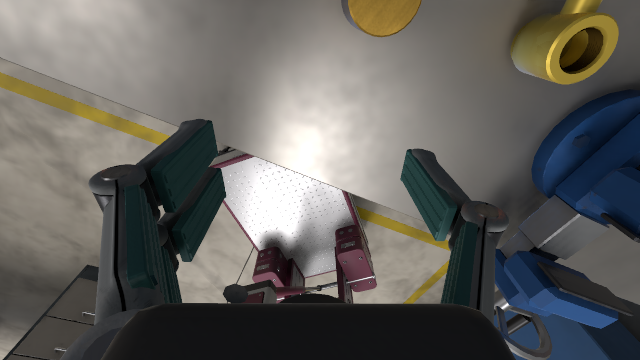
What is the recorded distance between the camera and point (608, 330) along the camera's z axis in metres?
1.662

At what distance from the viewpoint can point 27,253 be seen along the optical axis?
1.679 m

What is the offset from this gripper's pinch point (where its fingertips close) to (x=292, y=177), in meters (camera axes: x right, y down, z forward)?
(-0.111, -0.006, 0.993)

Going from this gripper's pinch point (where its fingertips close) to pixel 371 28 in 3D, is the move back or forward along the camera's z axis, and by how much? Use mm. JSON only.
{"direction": "forward", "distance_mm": 99}

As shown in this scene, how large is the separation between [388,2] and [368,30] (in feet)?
0.082

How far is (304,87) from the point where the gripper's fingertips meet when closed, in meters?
0.221

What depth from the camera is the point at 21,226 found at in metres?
1.560

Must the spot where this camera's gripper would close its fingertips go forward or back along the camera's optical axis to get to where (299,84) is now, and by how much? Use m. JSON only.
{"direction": "forward", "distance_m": 0.191}

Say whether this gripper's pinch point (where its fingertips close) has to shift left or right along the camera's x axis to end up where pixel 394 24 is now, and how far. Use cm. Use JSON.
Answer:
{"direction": "right", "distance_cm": 6.7}

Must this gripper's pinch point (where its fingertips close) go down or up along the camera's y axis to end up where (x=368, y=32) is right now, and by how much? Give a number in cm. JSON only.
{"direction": "up", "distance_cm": 12.4}

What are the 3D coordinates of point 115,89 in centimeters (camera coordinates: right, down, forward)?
(-24.6, -10.9, 32.3)

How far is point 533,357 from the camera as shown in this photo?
357 mm

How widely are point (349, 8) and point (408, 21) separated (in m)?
0.052

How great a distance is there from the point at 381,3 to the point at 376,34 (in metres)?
0.023

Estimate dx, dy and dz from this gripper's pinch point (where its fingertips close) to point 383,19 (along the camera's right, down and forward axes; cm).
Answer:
(5.8, -13.2, 9.5)

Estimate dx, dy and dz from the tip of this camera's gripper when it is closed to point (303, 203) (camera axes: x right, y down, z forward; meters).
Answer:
(-0.070, 0.109, 1.067)

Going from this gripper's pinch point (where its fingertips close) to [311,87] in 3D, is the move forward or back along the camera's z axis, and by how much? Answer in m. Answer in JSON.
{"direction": "forward", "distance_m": 0.193}

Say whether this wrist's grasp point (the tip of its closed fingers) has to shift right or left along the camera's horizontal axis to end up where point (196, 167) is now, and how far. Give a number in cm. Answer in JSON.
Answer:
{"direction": "left", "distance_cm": 4.8}

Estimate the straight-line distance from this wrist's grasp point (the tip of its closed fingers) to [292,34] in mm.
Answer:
226

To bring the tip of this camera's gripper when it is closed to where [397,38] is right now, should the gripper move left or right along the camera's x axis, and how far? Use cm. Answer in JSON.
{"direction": "right", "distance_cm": 9.0}
